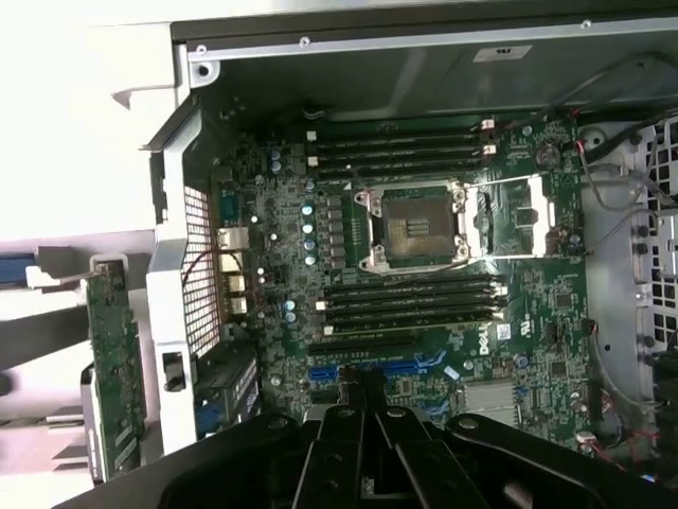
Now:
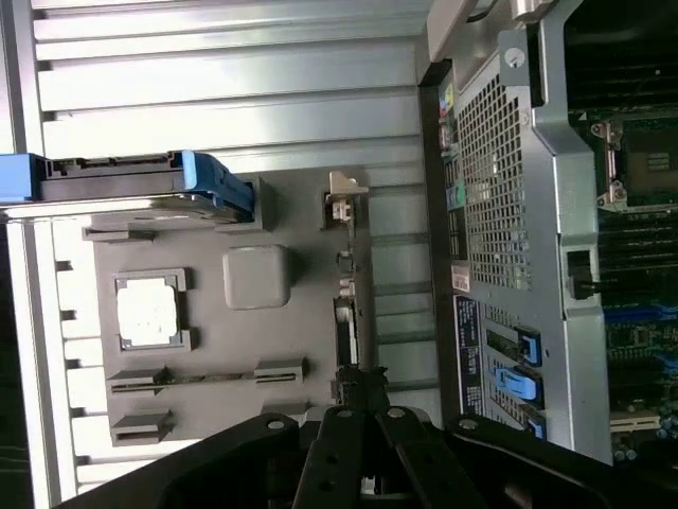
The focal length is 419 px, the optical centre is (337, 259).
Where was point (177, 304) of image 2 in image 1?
out of view
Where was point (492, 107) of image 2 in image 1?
hidden
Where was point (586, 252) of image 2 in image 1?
[179, 353]
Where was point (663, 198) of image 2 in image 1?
[424, 261]
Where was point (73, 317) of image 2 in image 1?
out of view
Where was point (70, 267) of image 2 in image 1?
out of view
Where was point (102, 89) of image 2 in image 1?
out of view
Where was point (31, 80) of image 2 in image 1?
out of view
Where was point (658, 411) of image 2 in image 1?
hidden
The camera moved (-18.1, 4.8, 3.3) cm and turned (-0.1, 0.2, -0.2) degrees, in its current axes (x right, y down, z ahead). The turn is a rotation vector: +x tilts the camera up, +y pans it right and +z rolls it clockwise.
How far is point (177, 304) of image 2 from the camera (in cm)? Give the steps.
In image 1: out of view, so can't triangulate
Estimated depth ≈ 31.6 cm
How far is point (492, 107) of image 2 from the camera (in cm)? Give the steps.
In image 1: hidden, so can't triangulate
Estimated depth ≈ 22.3 cm
